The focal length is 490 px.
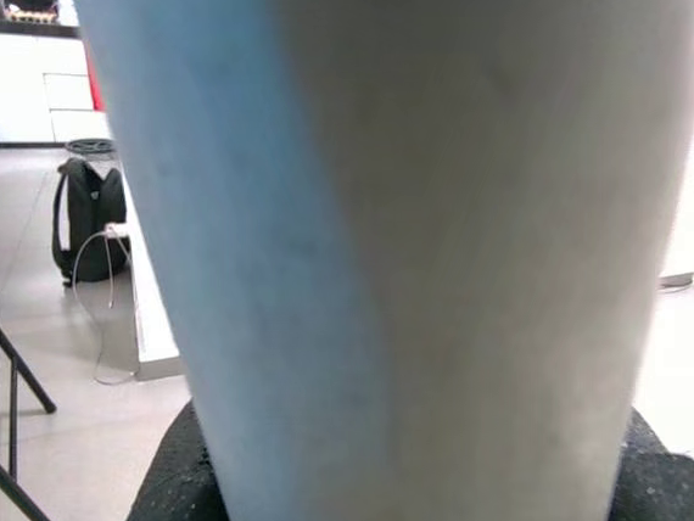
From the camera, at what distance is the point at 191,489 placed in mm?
65

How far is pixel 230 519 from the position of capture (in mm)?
66

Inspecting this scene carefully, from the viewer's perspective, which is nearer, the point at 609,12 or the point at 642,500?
the point at 609,12

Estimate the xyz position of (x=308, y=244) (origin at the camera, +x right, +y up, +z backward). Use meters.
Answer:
(-0.004, 0.001, -0.047)

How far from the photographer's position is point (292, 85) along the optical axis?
4.2 centimetres

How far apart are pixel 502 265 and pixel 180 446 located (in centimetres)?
5.3

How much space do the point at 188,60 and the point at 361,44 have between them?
0.052 feet

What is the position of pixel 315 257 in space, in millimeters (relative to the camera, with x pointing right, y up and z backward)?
(-3, 0, -47)

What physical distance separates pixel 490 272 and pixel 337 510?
1.43 inches

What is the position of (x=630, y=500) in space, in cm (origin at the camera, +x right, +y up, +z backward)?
(3.8, -3.2, -6.4)

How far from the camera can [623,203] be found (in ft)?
0.154

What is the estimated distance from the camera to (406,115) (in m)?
0.042

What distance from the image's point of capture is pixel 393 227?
0.045 m

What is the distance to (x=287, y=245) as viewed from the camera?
47 millimetres

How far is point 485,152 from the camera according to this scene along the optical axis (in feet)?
0.140

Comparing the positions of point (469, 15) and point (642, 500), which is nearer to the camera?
point (469, 15)

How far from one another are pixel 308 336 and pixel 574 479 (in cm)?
3.9

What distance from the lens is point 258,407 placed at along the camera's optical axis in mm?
56
